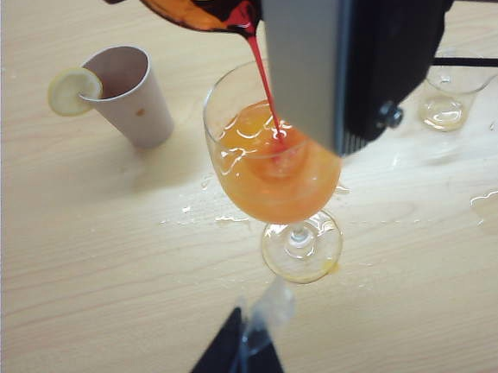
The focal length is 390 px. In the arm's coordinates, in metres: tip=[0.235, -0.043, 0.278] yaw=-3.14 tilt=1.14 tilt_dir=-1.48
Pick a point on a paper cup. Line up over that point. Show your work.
Paper cup: pixel (133, 104)
Where the gripper would land: below the image
Error right in the image ≈ -0.169 m
Error up in the image ≈ 0.242 m
Image right, in the arm's axes = (cos(yaw), sin(yaw)) = (cos(-3.14), sin(-3.14)) = (-1.000, -0.002)
Image up, in the arm's axes = (-sin(yaw), cos(yaw)) = (0.002, -1.000)
Move = error right × image right + error up × image up = -0.169 × (-1.000, -0.002) + 0.242 × (0.002, -1.000) = (0.169, -0.242) m
Goal = tip + move = (0.235, -0.043) + (0.169, -0.242) = (0.404, -0.285) m
Length of the move = √(0.169² + (-0.242)²) = 0.295 m
Already lined up (within 0.02 m)? 0.295 ≥ 0.02, so no
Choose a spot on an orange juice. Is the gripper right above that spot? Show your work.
Orange juice: pixel (279, 179)
Where the gripper would land: below the image
Error right in the image ≈ -0.007 m
Error up in the image ≈ 0.089 m
Image right, in the arm's axes = (cos(yaw), sin(yaw)) = (cos(-3.14), sin(-3.14)) = (-1.000, -0.002)
Image up, in the arm's axes = (-sin(yaw), cos(yaw)) = (0.002, -1.000)
Move = error right × image right + error up × image up = -0.007 × (-1.000, -0.002) + 0.089 × (0.002, -1.000) = (0.007, -0.089) m
Goal = tip + move = (0.235, -0.043) + (0.007, -0.089) = (0.242, -0.132) m
Length of the move = √(0.007² + (-0.089)²) = 0.089 m
Lined up (within 0.02 m)? 0.089 ≥ 0.02, so no
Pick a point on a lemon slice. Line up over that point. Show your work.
Lemon slice: pixel (73, 83)
Where the gripper would land: below the image
Error right in the image ≈ -0.212 m
Error up in the image ≈ 0.244 m
Image right, in the arm's axes = (cos(yaw), sin(yaw)) = (cos(-3.14), sin(-3.14)) = (-1.000, -0.002)
Image up, in the arm's axes = (-sin(yaw), cos(yaw)) = (0.002, -1.000)
Move = error right × image right + error up × image up = -0.212 × (-1.000, -0.002) + 0.244 × (0.002, -1.000) = (0.212, -0.244) m
Goal = tip + move = (0.235, -0.043) + (0.212, -0.244) = (0.447, -0.287) m
Length of the move = √(0.212² + (-0.244)²) = 0.323 m
Already lined up (within 0.02 m)? 0.323 ≥ 0.02, so no
